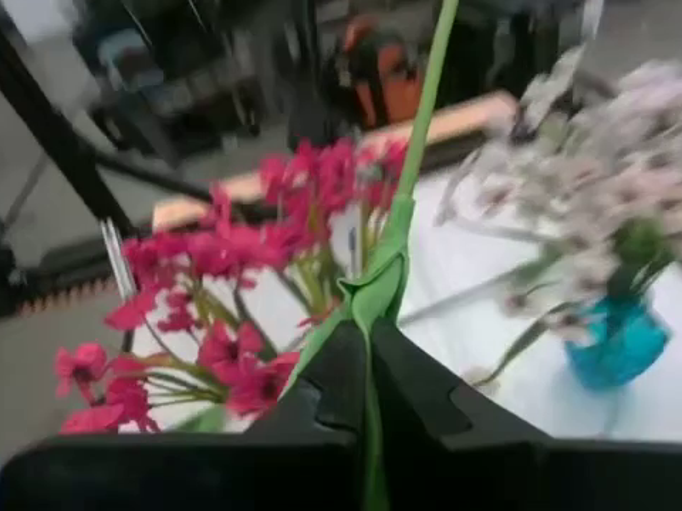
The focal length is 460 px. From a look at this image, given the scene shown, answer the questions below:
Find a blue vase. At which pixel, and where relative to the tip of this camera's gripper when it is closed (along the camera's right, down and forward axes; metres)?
(614, 341), offset (0.241, 0.059, 0.311)

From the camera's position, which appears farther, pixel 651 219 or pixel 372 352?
pixel 651 219

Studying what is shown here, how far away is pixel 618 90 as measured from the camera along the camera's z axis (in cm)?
33.6

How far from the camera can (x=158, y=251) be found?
24.1cm

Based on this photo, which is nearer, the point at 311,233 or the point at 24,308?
the point at 311,233

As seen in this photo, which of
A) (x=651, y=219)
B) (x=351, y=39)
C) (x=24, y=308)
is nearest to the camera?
(x=651, y=219)

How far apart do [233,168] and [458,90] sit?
1.309m

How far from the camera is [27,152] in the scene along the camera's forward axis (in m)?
3.531

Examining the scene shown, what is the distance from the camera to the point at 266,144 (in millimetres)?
2744

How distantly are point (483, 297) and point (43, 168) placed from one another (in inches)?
144.67

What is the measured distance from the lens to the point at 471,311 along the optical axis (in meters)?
0.577

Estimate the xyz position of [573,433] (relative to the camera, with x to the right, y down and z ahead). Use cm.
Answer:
(22.6, 17.4, 44.9)

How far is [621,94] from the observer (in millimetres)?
313

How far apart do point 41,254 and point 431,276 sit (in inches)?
100.42

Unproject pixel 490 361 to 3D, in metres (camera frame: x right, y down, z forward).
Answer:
(0.170, 0.120, 0.524)

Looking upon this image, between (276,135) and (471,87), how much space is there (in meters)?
1.153

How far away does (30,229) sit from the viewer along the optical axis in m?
2.698

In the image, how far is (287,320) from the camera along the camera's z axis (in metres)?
0.630
